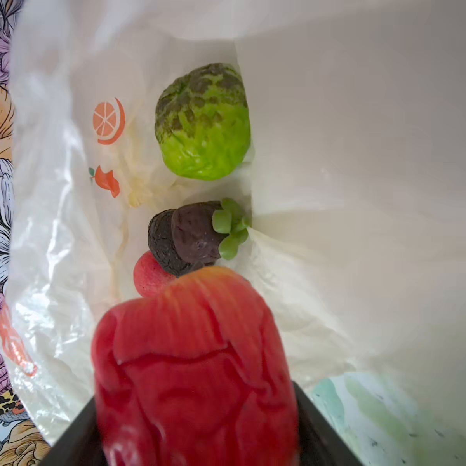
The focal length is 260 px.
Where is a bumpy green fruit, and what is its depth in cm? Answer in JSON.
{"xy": [203, 120], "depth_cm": 16.4}
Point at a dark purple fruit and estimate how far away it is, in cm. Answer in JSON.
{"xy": [188, 238], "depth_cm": 21.9}
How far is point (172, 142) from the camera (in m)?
0.18
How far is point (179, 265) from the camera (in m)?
0.25
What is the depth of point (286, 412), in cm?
6.7
